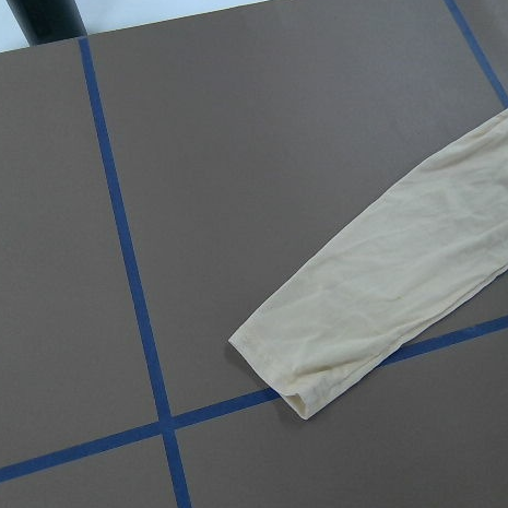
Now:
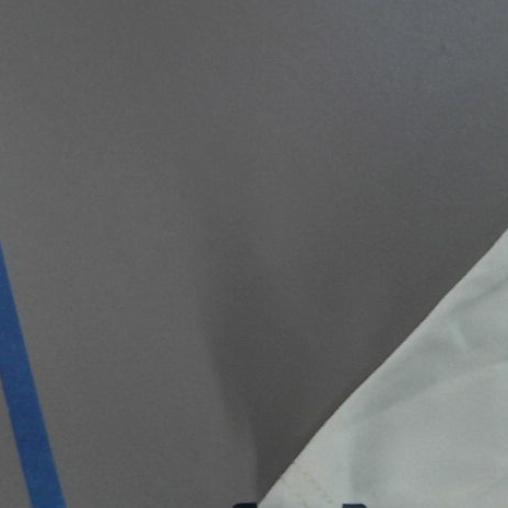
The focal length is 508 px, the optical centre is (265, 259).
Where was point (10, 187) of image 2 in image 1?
[130, 223]
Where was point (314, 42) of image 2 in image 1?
[250, 169]
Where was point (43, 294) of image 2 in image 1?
[141, 263]
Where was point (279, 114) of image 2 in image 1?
[235, 196]
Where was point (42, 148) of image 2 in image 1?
[142, 209]
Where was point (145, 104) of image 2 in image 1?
[183, 193]
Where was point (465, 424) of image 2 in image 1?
[309, 313]
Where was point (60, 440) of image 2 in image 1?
[146, 317]
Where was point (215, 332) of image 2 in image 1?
[208, 278]
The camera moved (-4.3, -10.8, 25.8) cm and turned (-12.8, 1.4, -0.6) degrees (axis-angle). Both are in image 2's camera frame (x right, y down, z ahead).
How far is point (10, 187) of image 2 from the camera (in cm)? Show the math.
In image 1: (130, 223)
Lens distortion: small
With the camera's turn undone = (130, 223) rotated by (12.8, -1.4, 0.6) degrees = (111, 103)
Parallax in x = 111 − 10 = 101 px
Pixels from centre = 111 − 265 = -154 px
Depth = (focal length × move right − pixels from centre × move ahead) ÷ parallax = (508 × (-4.3) − (-154) × 25.8) ÷ 101 = (-2184.4 − (-3973.2)) ÷ 101 = 1788.8 ÷ 101 = 17.7 cm
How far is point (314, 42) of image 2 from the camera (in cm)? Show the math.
In image 1: (250, 169)
Lens distortion: small
With the camera's turn undone = (250, 169) rotated by (12.8, -1.4, 0.6) degrees = (238, 45)
Parallax in x = 238 − 314 = -76 px
Pixels from centre = 238 − 265 = -27 px
Depth = (focal length × move right − pixels from centre × move ahead) ÷ parallax = (508 × (-4.3) − (-27) × 25.8) ÷ (-76) = (-2184.4 − (-696.6)) ÷ (-76) = -1487.8 ÷ (-76) = 19.6 cm
